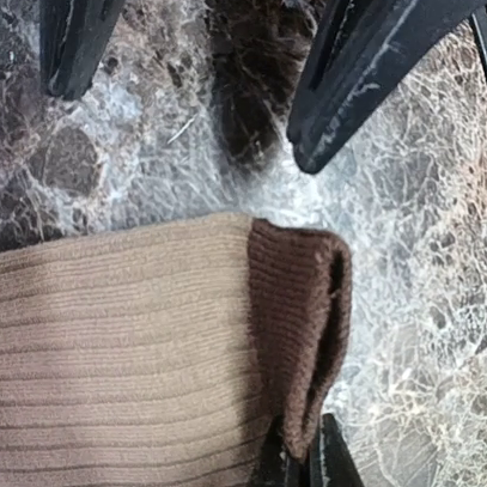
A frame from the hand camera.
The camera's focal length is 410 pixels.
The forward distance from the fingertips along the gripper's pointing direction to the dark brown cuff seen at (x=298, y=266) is 0.5 centimetres.
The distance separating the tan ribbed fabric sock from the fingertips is 4.6 centimetres.
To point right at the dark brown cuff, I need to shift 0.2 centimetres to the left and 4.6 centimetres up.
